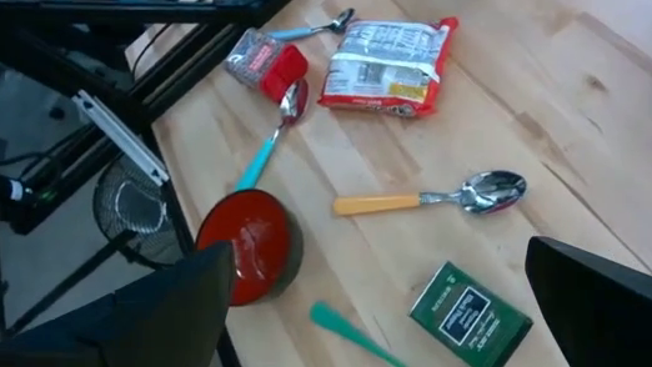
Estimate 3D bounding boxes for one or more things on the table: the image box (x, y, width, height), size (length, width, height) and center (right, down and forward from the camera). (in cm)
1. yellow handled spoon: [333, 171, 194, 45]; [18.6, 3.4, 2.1]; [9.1, 1.8, 38.5] cm
2. red noodle packet: [319, 17, 139, 100]; [12.4, 10.8, 4.2]; [6.7, -12.3, 43.8] cm

